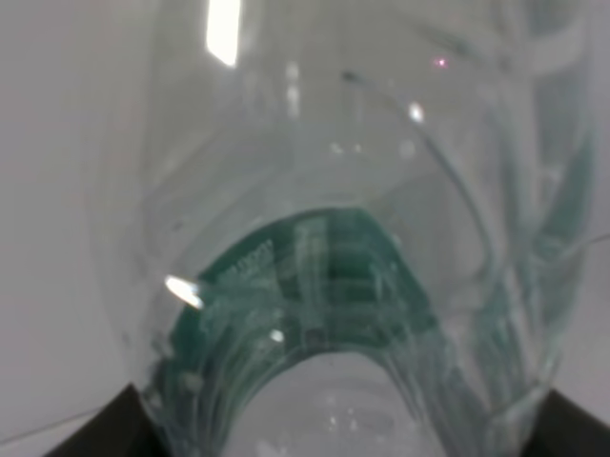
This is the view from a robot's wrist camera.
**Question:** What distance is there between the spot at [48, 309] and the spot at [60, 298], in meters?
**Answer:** 0.007

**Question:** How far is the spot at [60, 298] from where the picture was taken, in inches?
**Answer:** 10.5

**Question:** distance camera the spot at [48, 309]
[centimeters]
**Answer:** 26.6

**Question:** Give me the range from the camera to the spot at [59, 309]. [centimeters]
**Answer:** 26.8

